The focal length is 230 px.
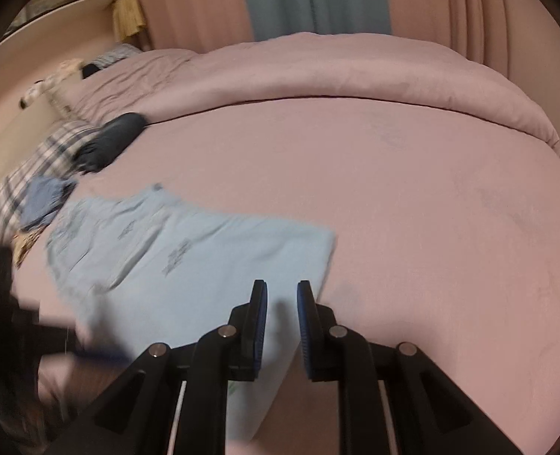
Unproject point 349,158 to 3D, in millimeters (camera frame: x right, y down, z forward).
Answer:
(91, -91, 283)

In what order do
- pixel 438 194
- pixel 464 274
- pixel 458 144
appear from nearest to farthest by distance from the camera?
pixel 464 274 → pixel 438 194 → pixel 458 144

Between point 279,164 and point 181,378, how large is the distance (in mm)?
275

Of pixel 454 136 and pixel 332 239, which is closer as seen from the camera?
pixel 332 239

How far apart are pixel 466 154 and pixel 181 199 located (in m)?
0.42

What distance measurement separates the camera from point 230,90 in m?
0.49

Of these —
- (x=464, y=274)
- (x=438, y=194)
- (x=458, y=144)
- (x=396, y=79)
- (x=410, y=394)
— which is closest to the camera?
(x=410, y=394)

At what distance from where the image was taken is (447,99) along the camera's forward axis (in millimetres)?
320

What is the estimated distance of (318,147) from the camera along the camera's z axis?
12.21 inches

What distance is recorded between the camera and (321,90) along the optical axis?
0.42 metres

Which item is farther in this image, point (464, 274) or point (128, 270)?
point (128, 270)

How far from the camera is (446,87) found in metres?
0.31

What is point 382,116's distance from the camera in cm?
34.9

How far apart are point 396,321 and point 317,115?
0.36 metres

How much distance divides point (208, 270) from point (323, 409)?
0.496ft

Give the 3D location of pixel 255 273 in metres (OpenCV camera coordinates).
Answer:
(-0.020, 0.039, 0.191)

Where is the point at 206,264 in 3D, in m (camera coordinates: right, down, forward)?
(-0.069, 0.034, 0.206)

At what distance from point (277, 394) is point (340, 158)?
0.890 feet

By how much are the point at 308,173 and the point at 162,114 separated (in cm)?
57.8

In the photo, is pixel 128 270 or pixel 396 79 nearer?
pixel 128 270

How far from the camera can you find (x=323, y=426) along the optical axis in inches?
4.30

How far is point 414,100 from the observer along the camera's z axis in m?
0.36

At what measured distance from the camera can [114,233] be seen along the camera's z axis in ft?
0.89
